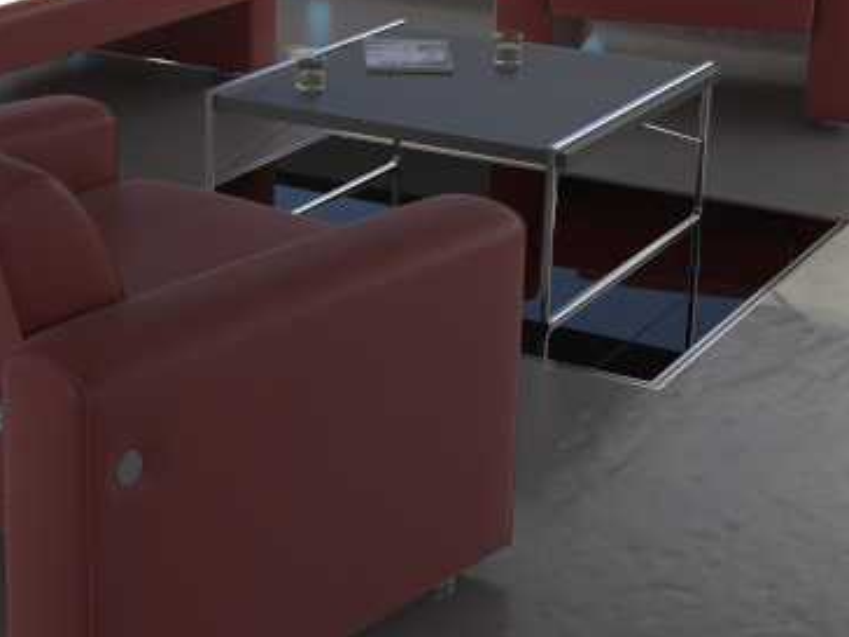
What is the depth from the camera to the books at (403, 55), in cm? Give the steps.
Edges: (363, 56), (451, 57)
Actual size across the view ≈ 23.6 cm
Apparent size = √((451 - 363)² + (57 - 56)²) = 88 px
Focal length ≈ 2070 px
Distance = focal length · actual size / apparent size = 2070 · 23.6 / 88 = 555.1 cm
